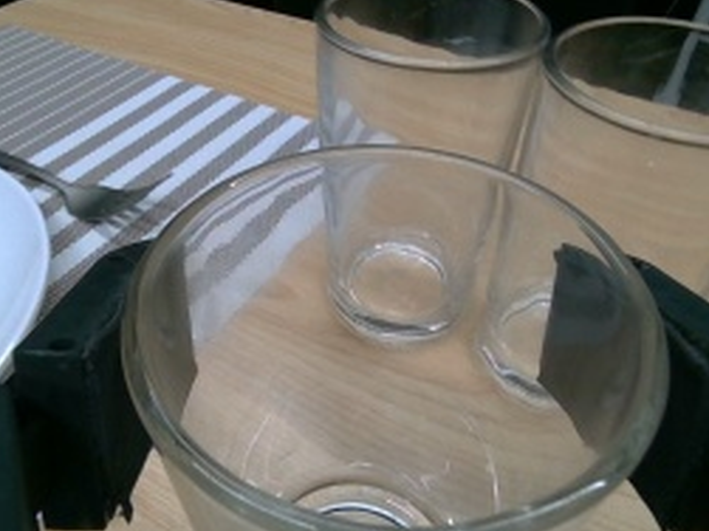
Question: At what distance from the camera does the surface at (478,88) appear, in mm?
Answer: 148mm.

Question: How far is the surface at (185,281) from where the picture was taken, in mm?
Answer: 89mm.

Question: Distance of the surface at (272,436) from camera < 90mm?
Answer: No.

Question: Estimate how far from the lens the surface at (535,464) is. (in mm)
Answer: 98mm.

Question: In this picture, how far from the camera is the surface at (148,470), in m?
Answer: 0.182m.

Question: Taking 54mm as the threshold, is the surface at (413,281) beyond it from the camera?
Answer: Yes.

